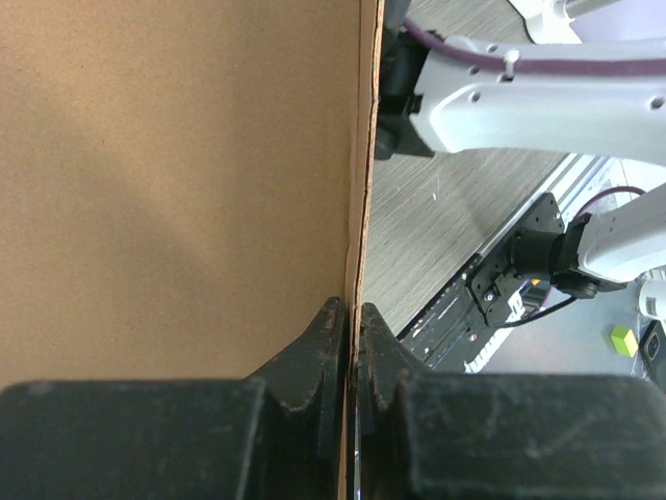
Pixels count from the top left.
Query: Camera-to-brown panel near (123,157) range?
a: 15 centimetres
b: 31 centimetres
Result: a
Query: In the actual world, the point at (224,108) is how far from the brown panel near (123,157)?
a: 6 centimetres
b: 11 centimetres
c: 2 centimetres
d: 4 centimetres
Result: d
Query: Tell me the distance from the viewpoint to the point at (43,208).
a: 15 centimetres
b: 9 centimetres
c: 43 centimetres
d: 26 centimetres
Result: a
Query: With the point at (224,108) as zero, what's the depth of the point at (600,53)?
a: 11 centimetres
b: 8 centimetres
c: 16 centimetres
Result: b
Query: Find how much deeper the point at (469,323) is than the point at (333,141) in this image.
a: 12 centimetres
b: 22 centimetres
c: 41 centimetres
Result: c
Query: Distance of the point at (56,446) from the lens?
a: 3 centimetres
b: 2 centimetres
Result: a
